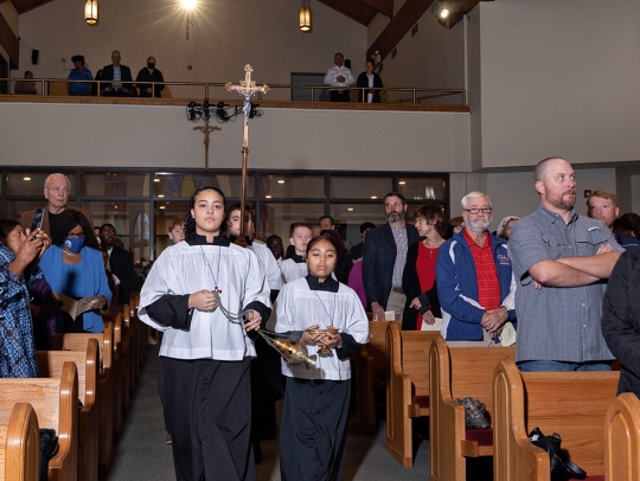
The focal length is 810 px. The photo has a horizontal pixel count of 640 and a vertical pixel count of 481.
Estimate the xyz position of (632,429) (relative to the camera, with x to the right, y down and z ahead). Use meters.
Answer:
(0.95, 0.57, 2.55)

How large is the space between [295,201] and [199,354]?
986 cm

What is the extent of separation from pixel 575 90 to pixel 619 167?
1.77 meters

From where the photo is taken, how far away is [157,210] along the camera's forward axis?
13101mm

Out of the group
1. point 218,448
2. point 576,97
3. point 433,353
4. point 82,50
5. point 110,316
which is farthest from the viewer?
point 82,50

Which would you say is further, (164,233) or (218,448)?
(164,233)

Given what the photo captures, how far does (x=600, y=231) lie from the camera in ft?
12.5

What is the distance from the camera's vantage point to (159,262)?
380 cm

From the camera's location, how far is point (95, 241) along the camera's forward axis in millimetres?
5631

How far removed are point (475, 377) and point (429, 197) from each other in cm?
882

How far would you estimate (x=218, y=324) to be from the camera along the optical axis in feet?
12.0

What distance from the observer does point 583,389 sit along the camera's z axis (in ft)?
11.8

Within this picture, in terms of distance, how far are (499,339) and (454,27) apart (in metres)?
8.95

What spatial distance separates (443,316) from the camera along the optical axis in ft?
17.4

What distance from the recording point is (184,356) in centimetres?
362

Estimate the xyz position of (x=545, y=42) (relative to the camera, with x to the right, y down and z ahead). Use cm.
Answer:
(332, -293, 1227)

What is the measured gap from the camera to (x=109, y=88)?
13436mm

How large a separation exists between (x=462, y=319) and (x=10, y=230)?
2681 mm

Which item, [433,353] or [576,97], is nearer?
[433,353]

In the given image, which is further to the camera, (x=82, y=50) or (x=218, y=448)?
(x=82, y=50)

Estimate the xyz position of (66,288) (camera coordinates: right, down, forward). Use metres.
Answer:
(-1.73, 0.33, 5.45)

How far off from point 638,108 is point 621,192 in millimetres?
2526

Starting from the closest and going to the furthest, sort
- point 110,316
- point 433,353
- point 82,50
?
point 433,353 → point 110,316 → point 82,50
